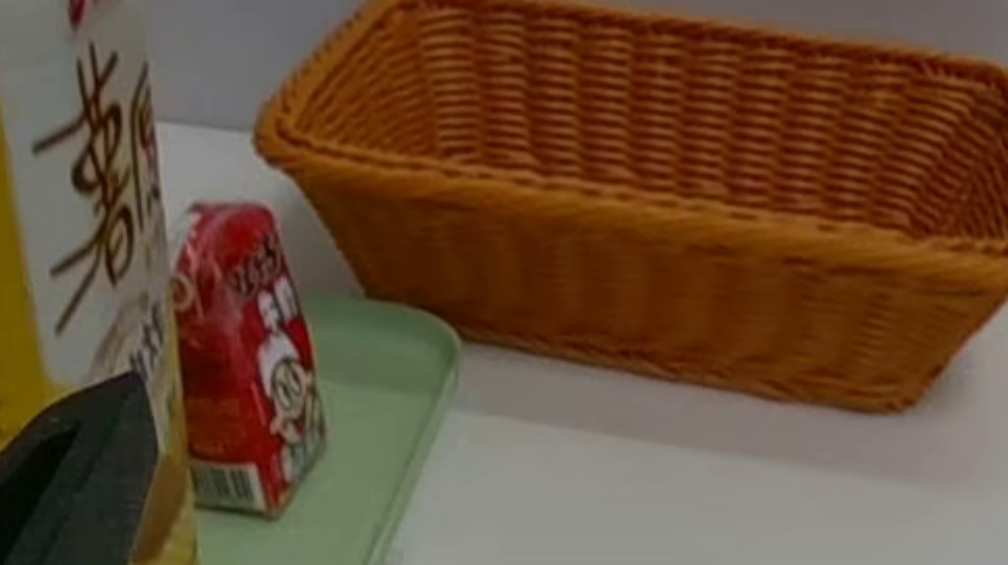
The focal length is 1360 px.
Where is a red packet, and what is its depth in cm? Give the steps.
Pixel: (246, 347)
Edges: (232, 202), (265, 514)
Size in pixels = √((265 − 232)² + (514 − 202)²) = 314 px
Physical size ≈ 9.8 cm
Depth = focal length × physical size ÷ size in pixels = 1360 × 9.8 ÷ 314 = 42.4 cm
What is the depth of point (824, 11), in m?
0.591
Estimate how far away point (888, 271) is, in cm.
44.0
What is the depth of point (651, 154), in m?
0.612
